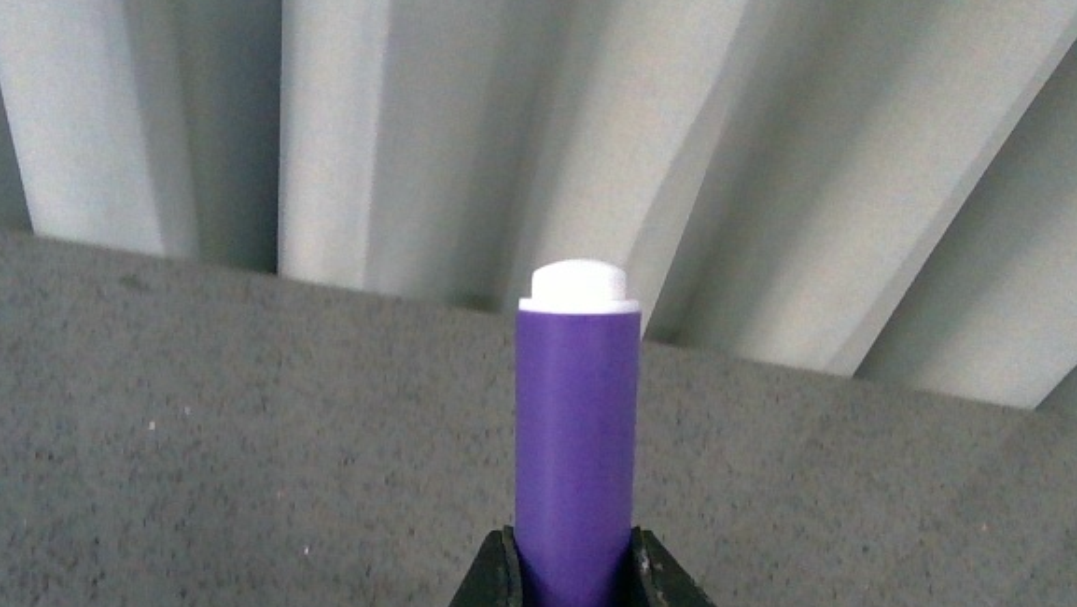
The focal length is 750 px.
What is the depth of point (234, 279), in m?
0.365
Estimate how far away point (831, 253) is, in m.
0.373
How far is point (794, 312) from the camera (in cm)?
40.1
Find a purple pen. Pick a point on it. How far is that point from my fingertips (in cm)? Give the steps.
Where the fingertips would meet: at (561, 560), depth: about 10.2 cm
Purple pen: at (577, 318), depth: about 8.4 cm
Forward = object depth - fingertip depth = 8.4 - 10.2 = -1.8 cm
Right of the fingertips: about 0.0 cm
Down from the fingertips: about -3.1 cm
Total distance = sqrt(forward^2 + right^2 + down^2) = sqrt((-1.8)^2 + 0.0^2 + (-3.1)^2) = 3.6 cm
